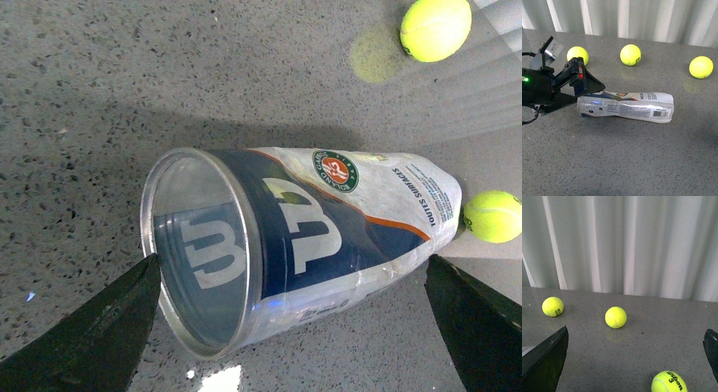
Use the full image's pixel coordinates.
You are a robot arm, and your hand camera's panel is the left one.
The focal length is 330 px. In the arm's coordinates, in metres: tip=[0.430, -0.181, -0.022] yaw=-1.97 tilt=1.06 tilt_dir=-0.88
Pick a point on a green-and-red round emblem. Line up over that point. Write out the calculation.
Green-and-red round emblem: at (334, 171)
Spot straight below the gripper: (286, 269)
Error right in the picture ≈ 0.056 m
Error up in the picture ≈ 0.060 m
Picture right, in the arm's axes = (cos(yaw), sin(yaw)) = (cos(-1.97), sin(-1.97)) = (-0.389, -0.921)
Picture up, in the arm's axes = (-sin(yaw), cos(yaw)) = (0.921, -0.389)
Move = error right * picture right + error up * picture up = 0.056 * (-0.389, -0.921) + 0.060 * (0.921, -0.389) = (0.033, -0.075) m
New position = tip + move = (0.430, -0.181) + (0.033, -0.075) = (0.463, -0.256) m
Length of the move = sqrt(0.033^2 + (-0.075)^2) = 0.082 m
Lined up to begin with (within 0.02 m)? 0.082 >= 0.02, so no
